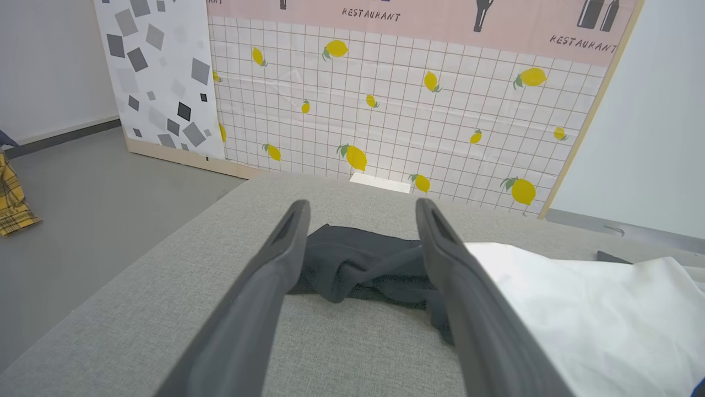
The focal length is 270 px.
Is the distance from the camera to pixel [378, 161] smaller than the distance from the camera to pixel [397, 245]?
Nope
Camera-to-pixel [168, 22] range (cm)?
92.0 cm
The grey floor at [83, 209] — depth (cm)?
88.5 cm
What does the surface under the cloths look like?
A flat, speckled grey surface
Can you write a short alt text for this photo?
Two gripper fingers reach over a dark cloth and a white cloth on a grey surface, with a lemon-patterned panel behind.
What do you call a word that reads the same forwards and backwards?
A word that reads the same in both directions is called a palindrome.
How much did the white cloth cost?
Can't tell from the photo
